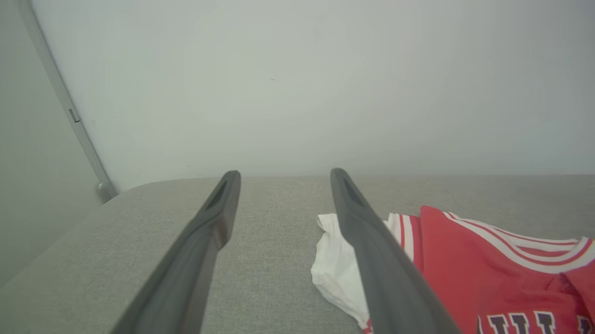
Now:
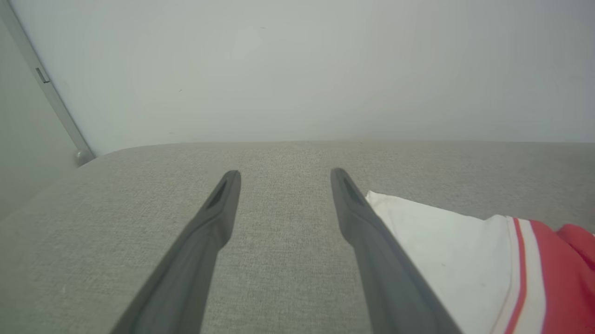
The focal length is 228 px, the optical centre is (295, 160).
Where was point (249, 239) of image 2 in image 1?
[265, 264]
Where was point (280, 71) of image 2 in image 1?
[284, 114]
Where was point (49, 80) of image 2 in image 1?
[79, 120]
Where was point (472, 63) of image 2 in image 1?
[452, 105]
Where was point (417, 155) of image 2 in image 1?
[403, 190]
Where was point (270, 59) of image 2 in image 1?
[276, 105]
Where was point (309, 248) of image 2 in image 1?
[313, 271]
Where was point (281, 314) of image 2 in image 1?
[293, 321]
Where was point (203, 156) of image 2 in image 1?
hidden
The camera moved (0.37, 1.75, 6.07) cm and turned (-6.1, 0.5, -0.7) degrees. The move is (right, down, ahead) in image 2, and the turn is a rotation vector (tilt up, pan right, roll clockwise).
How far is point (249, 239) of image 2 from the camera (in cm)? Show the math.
Match in image 1: (265, 264)
Lens distortion: small
Without the rotation = (265, 264) rotated by (6.1, -0.5, 0.7) degrees = (263, 236)
Parallax in x = 263 - 249 = 14 px
Pixels from centre = 263 - 295 = -32 px
Depth = (focal length · move right - pixels from centre · move ahead) / parallax = (228 · 0.37 - (-32) · 6.07) / 14 = (84.36 - (-194.24)) / 14 = 278.6 / 14 = 19.9 cm
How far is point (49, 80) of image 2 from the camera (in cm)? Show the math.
Match in image 1: (79, 120)
Lens distortion: too large to triangulate
Depth ≈ 52.8 cm
